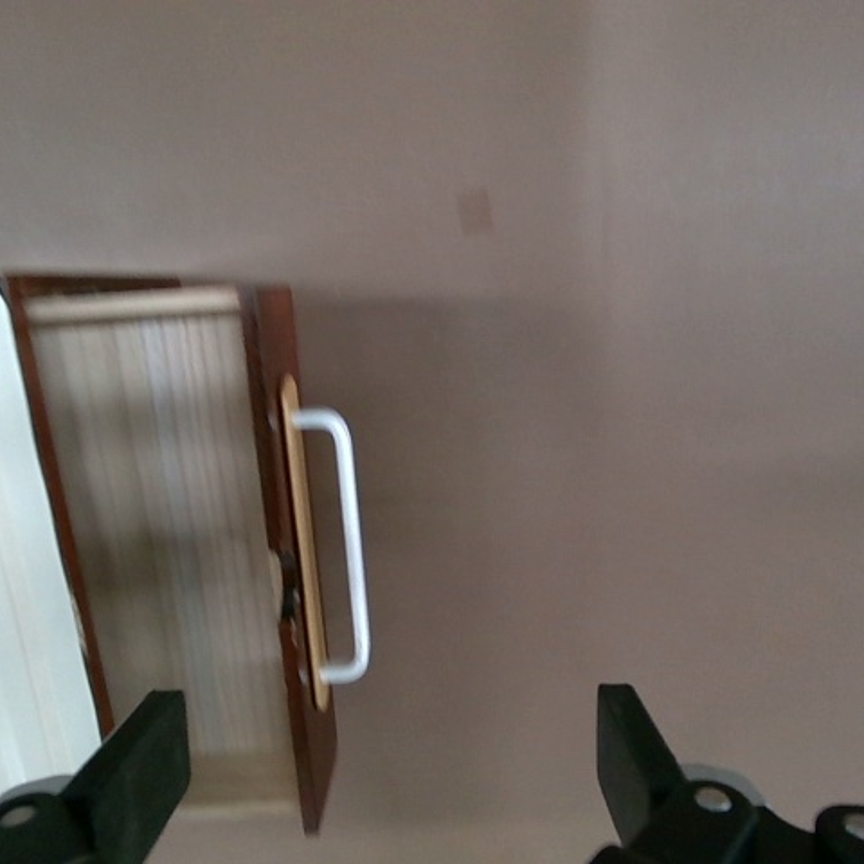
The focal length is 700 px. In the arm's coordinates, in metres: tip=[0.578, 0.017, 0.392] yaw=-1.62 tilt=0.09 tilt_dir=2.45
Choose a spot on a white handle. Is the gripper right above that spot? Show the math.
White handle: at (308, 418)
Spot straight below the gripper: (447, 389)
Offset right in the image ≈ -0.074 m
Offset up in the image ≈ 0.009 m, after correcting for the viewing angle (in raw pixels, the point is below the landing spot)
Image right, in the arm's axes = (cos(yaw), sin(yaw)) = (cos(-1.62), sin(-1.62)) = (-0.049, -0.999)
Image up, in the arm's axes = (-sin(yaw), cos(yaw)) = (0.999, -0.049)
Move = offset right × image right + offset up × image up = -0.074 × (-0.049, -0.999) + 0.009 × (0.999, -0.049) = (0.013, 0.073) m
New position = tip + move = (0.578, 0.017) + (0.013, 0.073) = (0.591, 0.090) m
Distance to move = √(0.013² + 0.073²) = 0.074 m
Lined up (within 0.02 m)? 0.074 ≥ 0.02, so no
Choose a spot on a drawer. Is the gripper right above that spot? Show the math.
Drawer: at (171, 422)
Spot straight below the gripper: (447, 389)
Offset right in the image ≈ -0.163 m
Offset up in the image ≈ 0.003 m
Image right, in the arm's axes = (cos(yaw), sin(yaw)) = (cos(-1.62), sin(-1.62)) = (-0.049, -0.999)
Image up, in the arm's axes = (-sin(yaw), cos(yaw)) = (0.999, -0.049)
Move = offset right × image right + offset up × image up = -0.163 × (-0.049, -0.999) + 0.003 × (0.999, -0.049) = (0.011, 0.163) m
New position = tip + move = (0.578, 0.017) + (0.011, 0.163) = (0.589, 0.180) m
Distance to move = √(0.011² + 0.163²) = 0.163 m
Lined up (within 0.02 m)? 0.163 ≥ 0.02, so no
